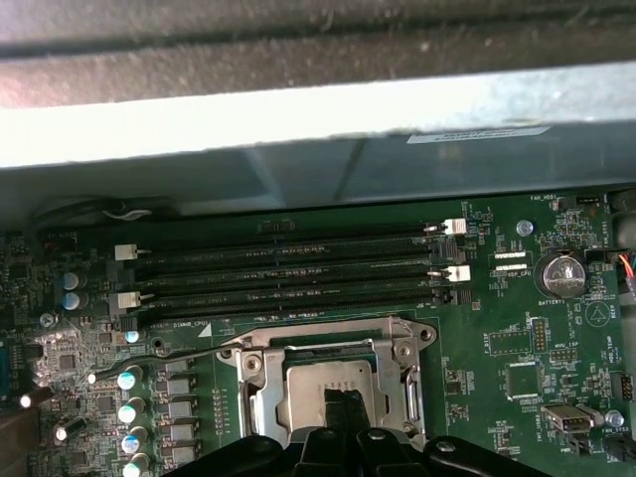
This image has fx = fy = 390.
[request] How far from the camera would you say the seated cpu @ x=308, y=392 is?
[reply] About 17.6 cm
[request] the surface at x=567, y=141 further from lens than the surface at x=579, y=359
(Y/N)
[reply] N
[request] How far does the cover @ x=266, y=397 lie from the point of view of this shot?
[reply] About 17.5 cm
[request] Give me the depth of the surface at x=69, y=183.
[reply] About 12.0 cm
